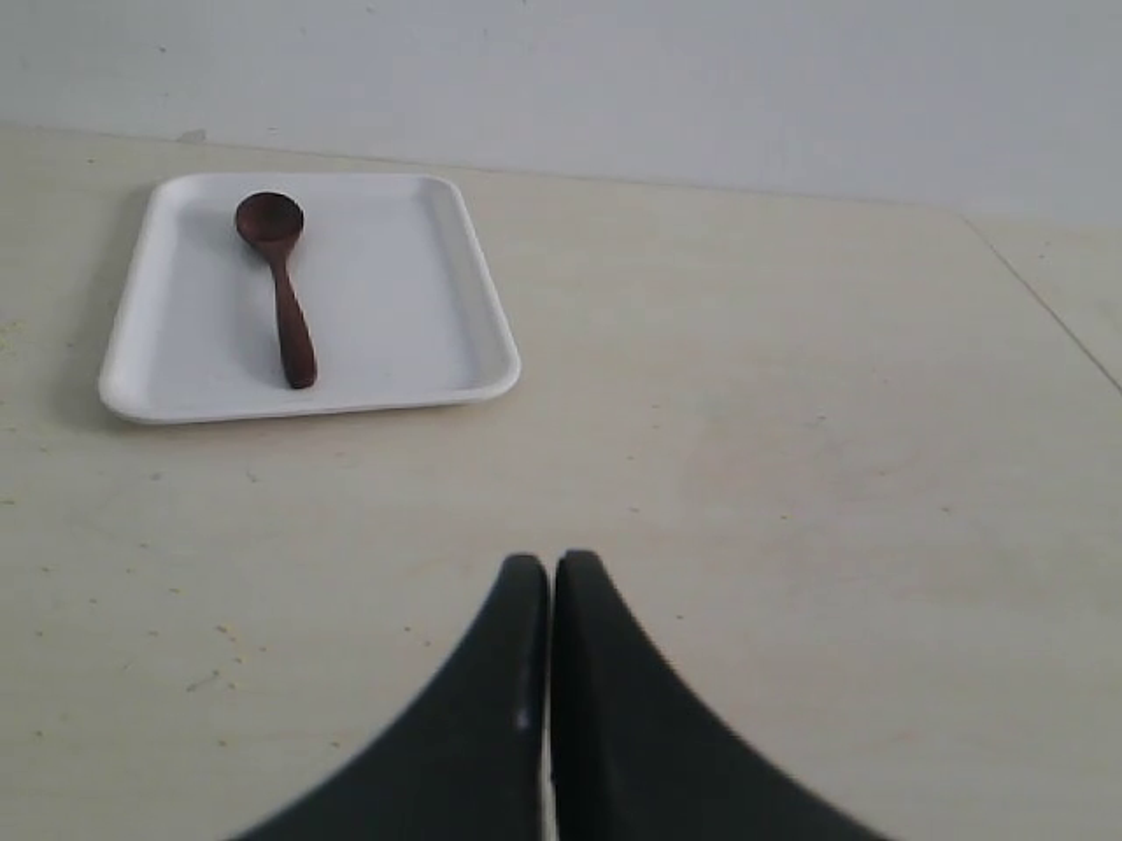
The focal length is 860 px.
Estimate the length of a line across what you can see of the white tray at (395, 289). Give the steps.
Actual size ≈ 19.5 cm
Edges: (123, 297), (497, 297)
Size in pixels = 497 − 123 = 374 px
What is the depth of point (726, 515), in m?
0.385
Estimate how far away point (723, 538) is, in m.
0.374
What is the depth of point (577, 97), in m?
0.624
